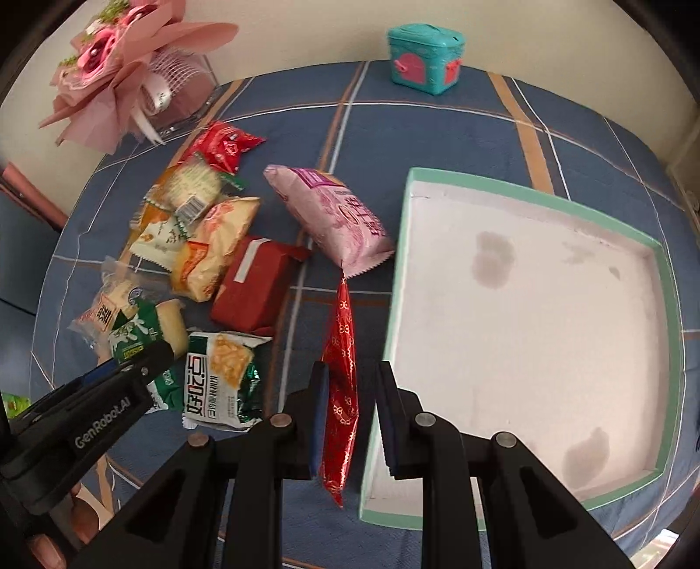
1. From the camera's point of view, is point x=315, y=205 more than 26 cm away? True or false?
false
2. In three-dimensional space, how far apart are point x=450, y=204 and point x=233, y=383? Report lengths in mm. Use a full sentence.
Measured point to point, point x=450, y=204 and point x=233, y=383 are 199 mm apart.
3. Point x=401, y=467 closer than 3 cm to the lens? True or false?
false
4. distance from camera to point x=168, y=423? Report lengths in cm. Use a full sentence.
The camera sees point x=168, y=423 at a depth of 17 cm.
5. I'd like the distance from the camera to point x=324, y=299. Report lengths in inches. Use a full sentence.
Point x=324, y=299 lies at roughly 7 in from the camera.
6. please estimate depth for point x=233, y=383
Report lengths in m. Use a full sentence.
From the viewpoint of this photo, point x=233, y=383 is 0.15 m away.
